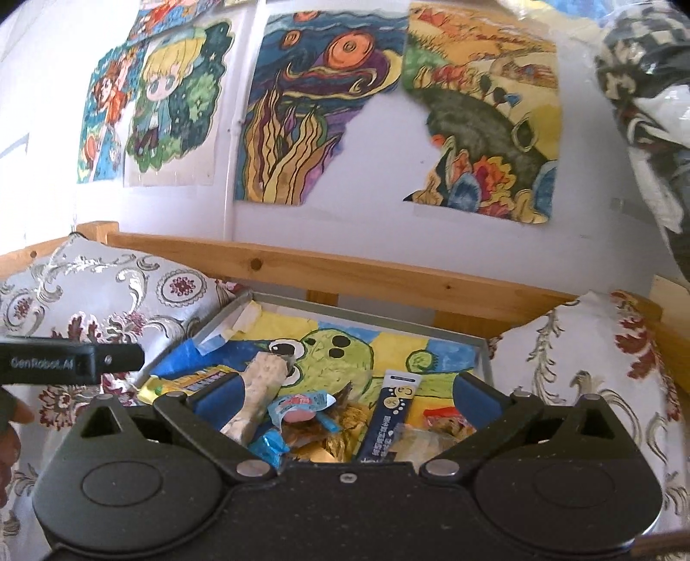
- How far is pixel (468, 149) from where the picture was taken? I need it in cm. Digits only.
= 42.3
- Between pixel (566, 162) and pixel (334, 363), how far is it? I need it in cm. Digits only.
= 46.3
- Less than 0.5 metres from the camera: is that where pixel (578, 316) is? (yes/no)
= Yes
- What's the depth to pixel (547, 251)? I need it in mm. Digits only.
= 439
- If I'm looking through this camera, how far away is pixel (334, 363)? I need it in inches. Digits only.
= 15.4
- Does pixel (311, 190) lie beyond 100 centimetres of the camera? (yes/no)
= No
